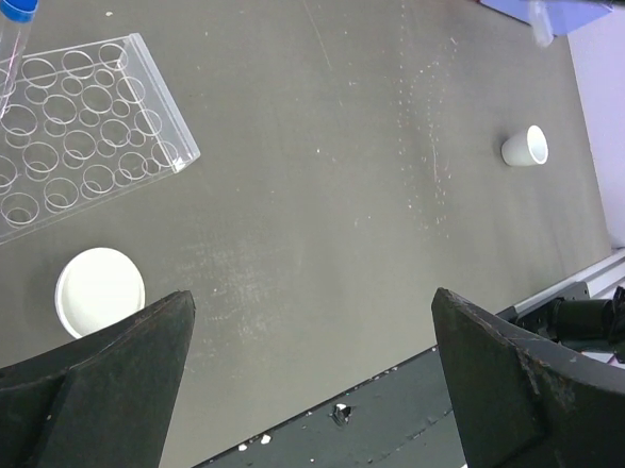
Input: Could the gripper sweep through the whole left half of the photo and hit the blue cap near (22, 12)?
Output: yes
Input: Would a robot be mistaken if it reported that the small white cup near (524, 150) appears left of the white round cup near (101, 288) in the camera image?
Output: yes
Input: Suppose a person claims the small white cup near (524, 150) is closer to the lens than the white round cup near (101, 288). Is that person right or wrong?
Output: wrong
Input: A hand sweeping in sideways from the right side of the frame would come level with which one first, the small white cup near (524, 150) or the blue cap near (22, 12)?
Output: the small white cup
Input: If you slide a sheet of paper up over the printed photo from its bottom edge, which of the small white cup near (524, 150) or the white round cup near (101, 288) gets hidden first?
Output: the white round cup
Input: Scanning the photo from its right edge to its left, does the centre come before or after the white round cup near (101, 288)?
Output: before
